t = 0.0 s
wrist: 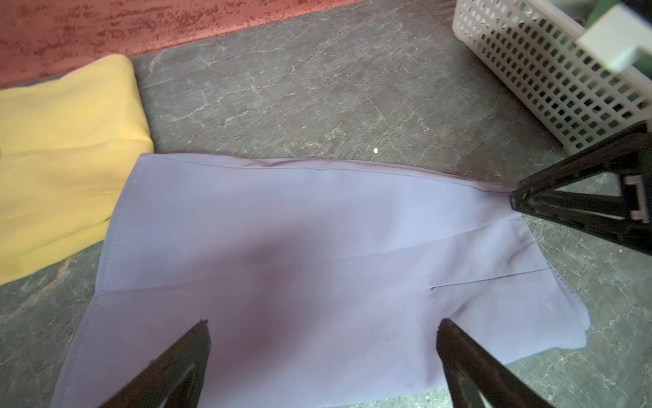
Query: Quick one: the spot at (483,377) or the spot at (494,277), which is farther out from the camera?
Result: spot at (494,277)
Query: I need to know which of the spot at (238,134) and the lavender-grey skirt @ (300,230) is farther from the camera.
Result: spot at (238,134)
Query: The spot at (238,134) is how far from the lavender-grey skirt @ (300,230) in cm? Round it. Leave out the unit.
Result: 15
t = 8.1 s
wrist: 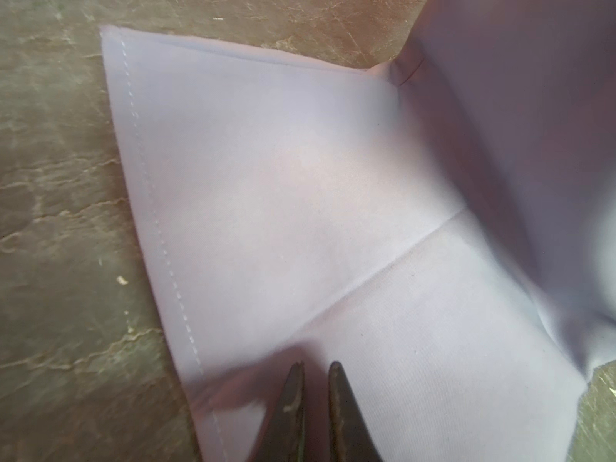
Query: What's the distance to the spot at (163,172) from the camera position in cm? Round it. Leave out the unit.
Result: 11
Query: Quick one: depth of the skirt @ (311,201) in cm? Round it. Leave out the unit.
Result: 12
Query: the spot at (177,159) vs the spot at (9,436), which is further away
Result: spot at (177,159)
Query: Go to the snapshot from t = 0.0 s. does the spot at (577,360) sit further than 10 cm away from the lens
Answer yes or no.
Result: Yes
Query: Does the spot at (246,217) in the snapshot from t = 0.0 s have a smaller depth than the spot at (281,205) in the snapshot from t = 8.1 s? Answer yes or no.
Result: No
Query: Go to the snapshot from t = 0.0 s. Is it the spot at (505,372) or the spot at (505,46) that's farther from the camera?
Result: spot at (505,46)
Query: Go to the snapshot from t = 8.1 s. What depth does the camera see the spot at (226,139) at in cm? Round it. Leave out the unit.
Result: 12
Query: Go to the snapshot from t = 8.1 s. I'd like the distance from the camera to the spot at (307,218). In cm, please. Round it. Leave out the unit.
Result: 11
